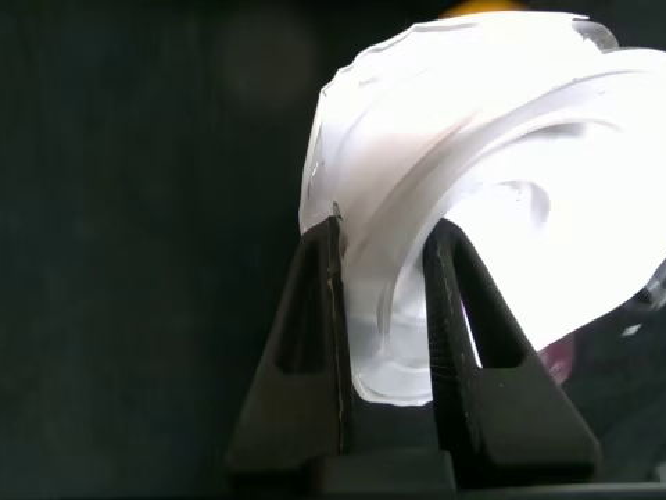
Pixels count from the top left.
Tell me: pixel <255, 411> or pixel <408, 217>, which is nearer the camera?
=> pixel <255, 411>
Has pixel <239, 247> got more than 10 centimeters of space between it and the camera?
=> yep
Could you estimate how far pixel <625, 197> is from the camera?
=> 12.1 centimeters
